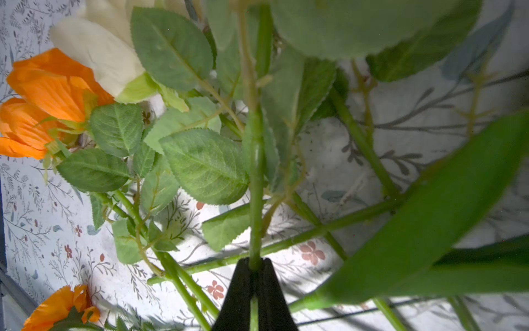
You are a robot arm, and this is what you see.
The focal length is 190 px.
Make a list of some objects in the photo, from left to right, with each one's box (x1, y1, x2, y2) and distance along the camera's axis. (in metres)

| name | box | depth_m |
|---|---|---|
| orange flower | [21, 285, 100, 331] | 0.204 |
| white rose | [50, 0, 188, 102] | 0.106 |

